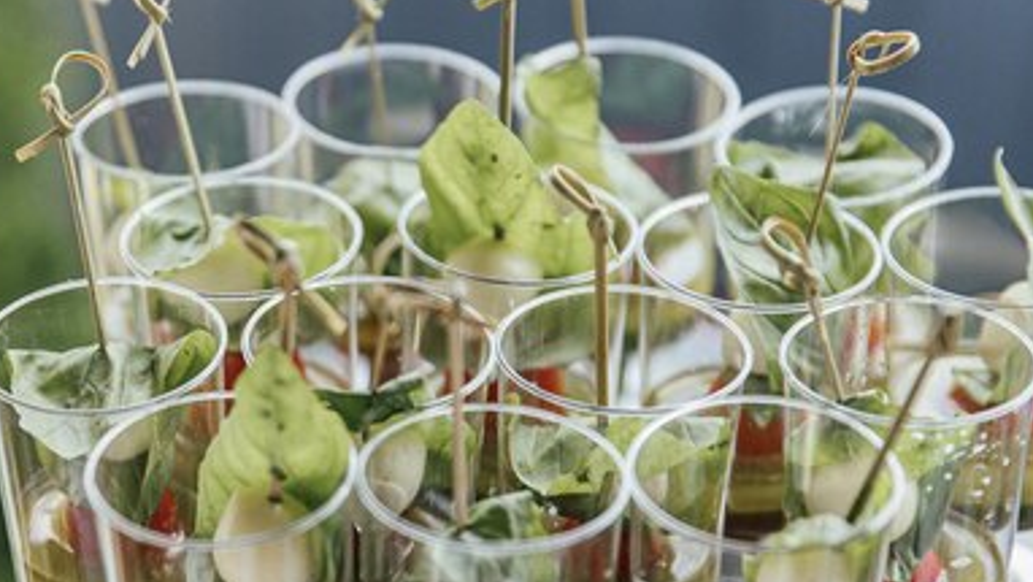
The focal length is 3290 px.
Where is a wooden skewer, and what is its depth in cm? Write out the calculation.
Position in the image: (68, 161)
Opposite edges: (66, 52), (101, 345)
Size in the image = sqrt((101 - 66)^2 + (345 - 52)^2) = 295 px
Actual size ≈ 6.2 cm
Depth = focal length * actual size / size in the image = 3290 * 6.2 / 295 = 69.1 cm
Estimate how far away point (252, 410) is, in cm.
65.5
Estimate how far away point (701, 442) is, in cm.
68.2
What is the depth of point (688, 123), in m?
0.832
